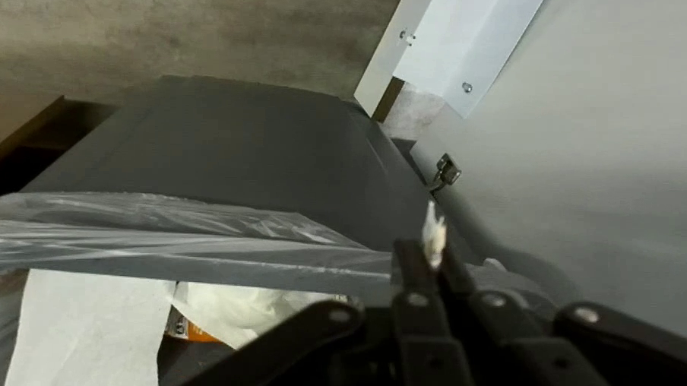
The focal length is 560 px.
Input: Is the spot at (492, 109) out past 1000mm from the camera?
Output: No.
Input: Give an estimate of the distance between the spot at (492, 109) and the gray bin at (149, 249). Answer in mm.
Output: 426mm.
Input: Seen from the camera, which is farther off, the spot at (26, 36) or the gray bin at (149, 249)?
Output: The spot at (26, 36).
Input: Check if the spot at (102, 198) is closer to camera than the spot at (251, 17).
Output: Yes.
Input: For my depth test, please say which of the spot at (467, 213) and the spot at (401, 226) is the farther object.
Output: The spot at (467, 213).
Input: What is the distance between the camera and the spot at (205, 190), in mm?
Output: 374mm.
